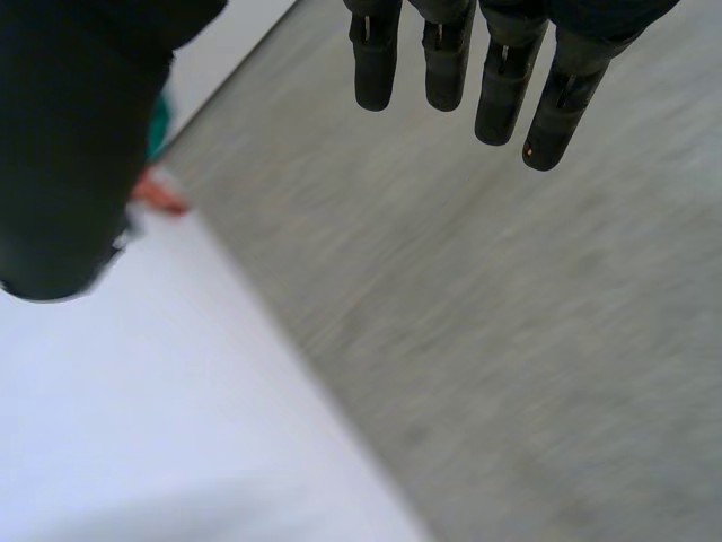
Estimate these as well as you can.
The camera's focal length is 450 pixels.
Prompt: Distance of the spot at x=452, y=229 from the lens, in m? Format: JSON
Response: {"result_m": 0.658}

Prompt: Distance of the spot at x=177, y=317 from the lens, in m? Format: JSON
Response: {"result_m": 0.506}

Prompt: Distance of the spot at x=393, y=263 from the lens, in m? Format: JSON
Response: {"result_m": 0.681}

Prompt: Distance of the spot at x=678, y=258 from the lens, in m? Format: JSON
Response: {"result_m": 0.534}

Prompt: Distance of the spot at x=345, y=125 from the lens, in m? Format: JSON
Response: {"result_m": 0.787}

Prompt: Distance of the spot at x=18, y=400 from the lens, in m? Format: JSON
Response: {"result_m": 0.272}

